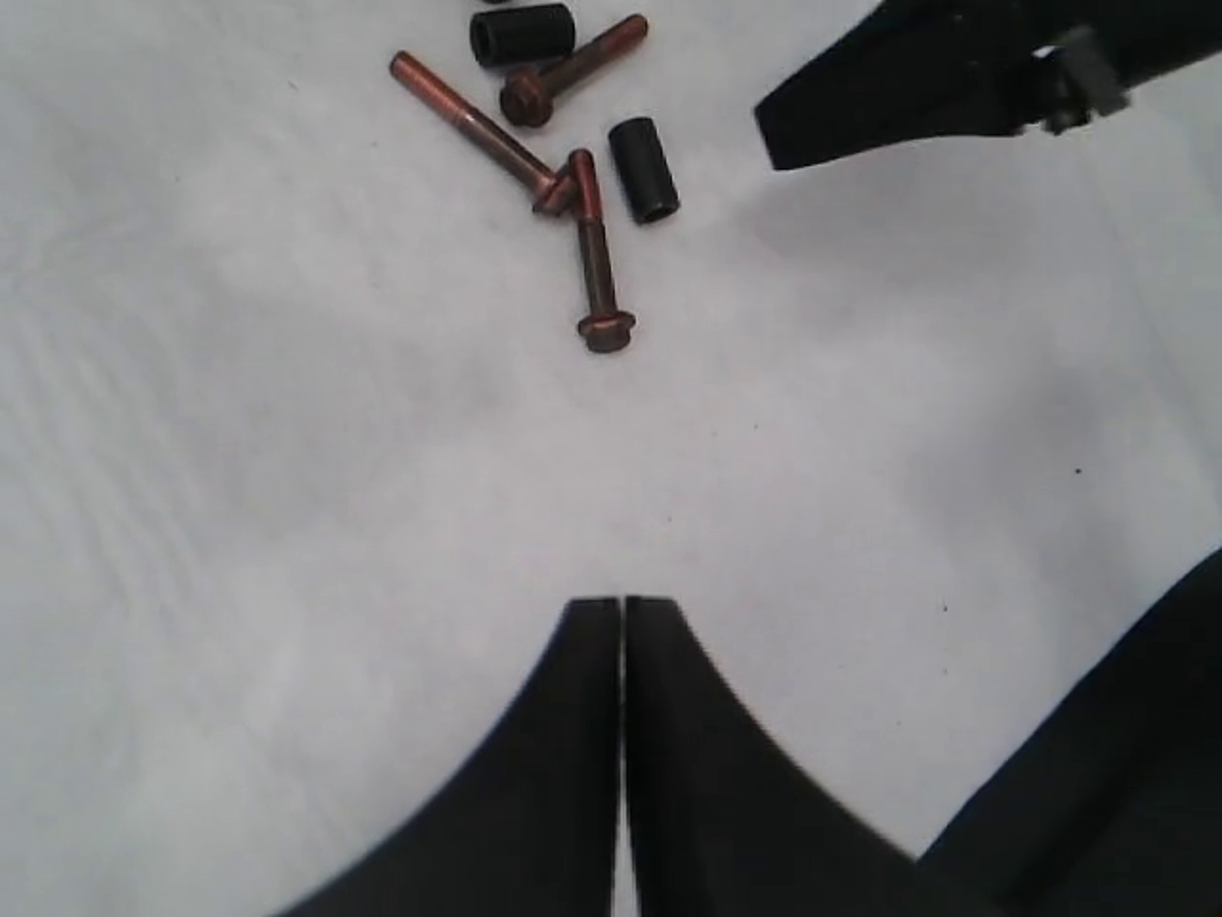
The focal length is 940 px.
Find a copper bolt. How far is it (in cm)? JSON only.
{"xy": [554, 190], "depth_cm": 33.0}
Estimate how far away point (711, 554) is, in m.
0.34
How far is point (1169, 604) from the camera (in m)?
0.42
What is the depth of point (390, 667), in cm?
28.8
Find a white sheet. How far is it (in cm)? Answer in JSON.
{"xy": [319, 449], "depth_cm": 29.3}
